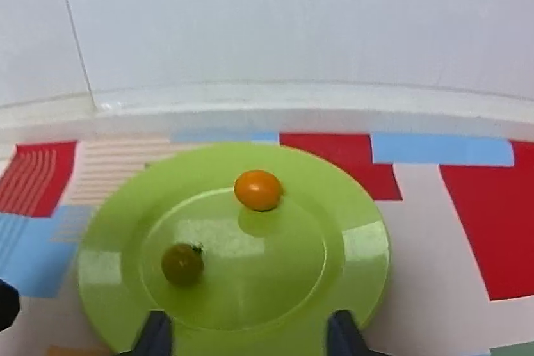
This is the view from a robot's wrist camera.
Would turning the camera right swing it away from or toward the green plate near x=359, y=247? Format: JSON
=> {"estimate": "toward"}
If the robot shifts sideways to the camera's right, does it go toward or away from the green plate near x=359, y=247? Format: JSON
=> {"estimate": "toward"}
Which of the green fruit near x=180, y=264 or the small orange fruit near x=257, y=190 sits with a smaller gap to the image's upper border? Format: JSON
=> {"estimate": "the small orange fruit"}
